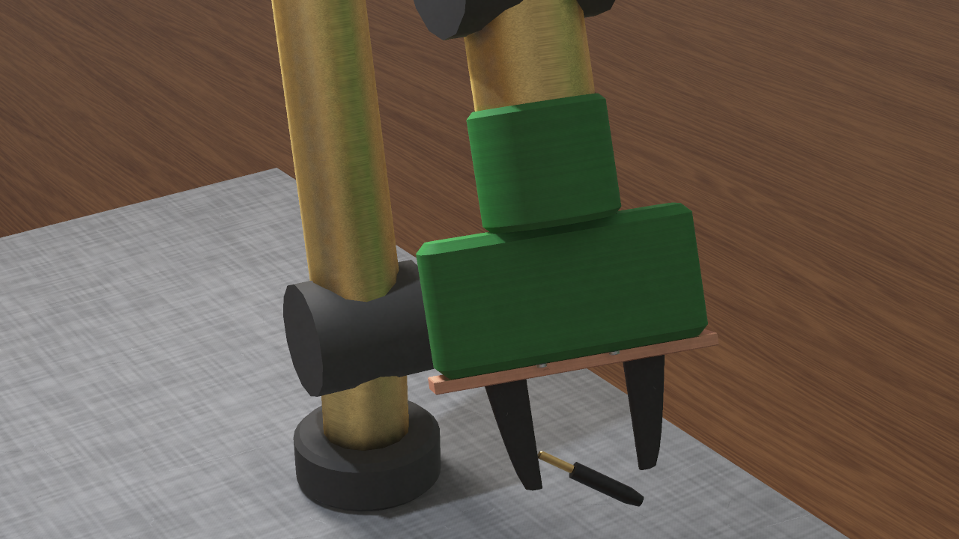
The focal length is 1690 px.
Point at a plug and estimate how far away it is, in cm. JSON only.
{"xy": [596, 480], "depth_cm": 77.8}
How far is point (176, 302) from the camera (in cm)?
132.6
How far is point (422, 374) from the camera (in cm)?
121.6
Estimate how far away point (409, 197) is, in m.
3.253
